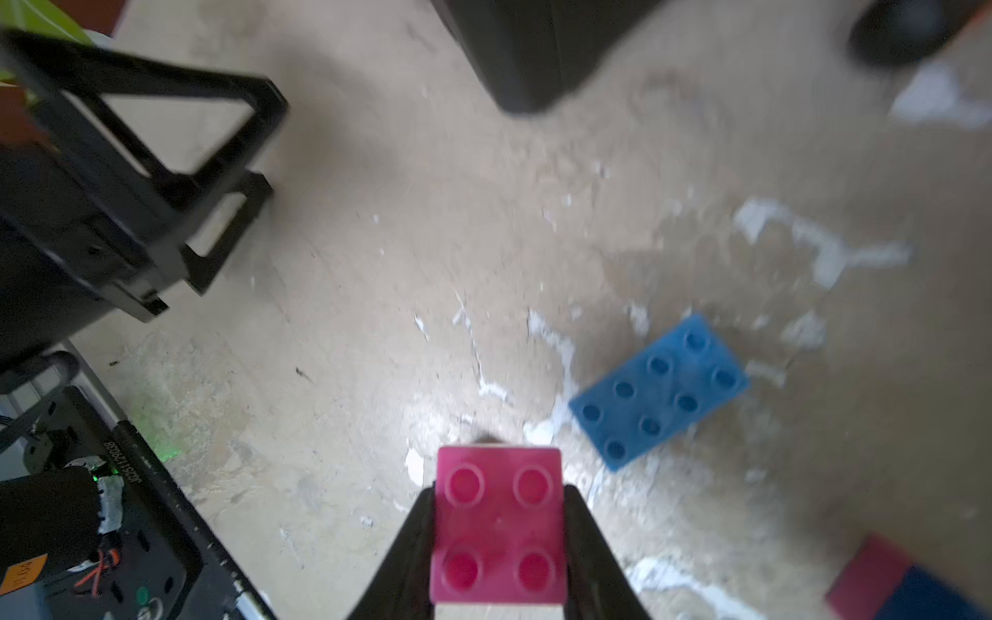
Suppose the frame were flipped horizontally; would the blue brick at pixel (683, 375) then be rightward of the pink lego brick at pixel (497, 560)?
a. no b. yes
Answer: a. no
In which direction, rightward or leftward from the camera, would a sideways sweep of the pink lego brick at pixel (497, 560) bring it into contact with the blue brick at pixel (683, 375)?
a. leftward b. rightward
Answer: b. rightward
A time-of-flight sensor at the camera times light round trips. Which gives the longer round trip: the blue brick at pixel (683, 375) or the pink lego brick at pixel (497, 560)?
a. the pink lego brick b. the blue brick
Answer: b. the blue brick
If y grows downward from the top of the photo, does the pink lego brick at pixel (497, 560) have a smaller y than the blue brick at pixel (683, 375)?
a. yes b. no
Answer: b. no
